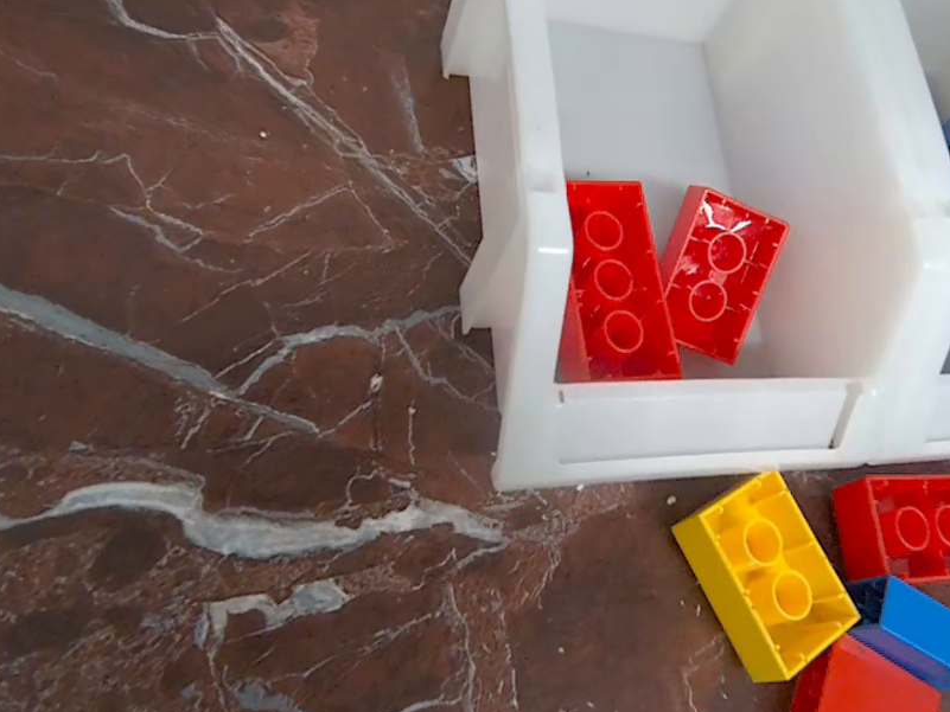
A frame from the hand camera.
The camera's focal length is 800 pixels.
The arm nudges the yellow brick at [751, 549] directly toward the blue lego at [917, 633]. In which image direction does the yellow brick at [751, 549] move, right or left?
right
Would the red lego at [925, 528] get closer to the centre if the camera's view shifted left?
no
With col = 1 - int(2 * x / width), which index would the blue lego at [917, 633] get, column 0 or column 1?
column 0
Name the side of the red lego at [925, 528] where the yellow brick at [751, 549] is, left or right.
left
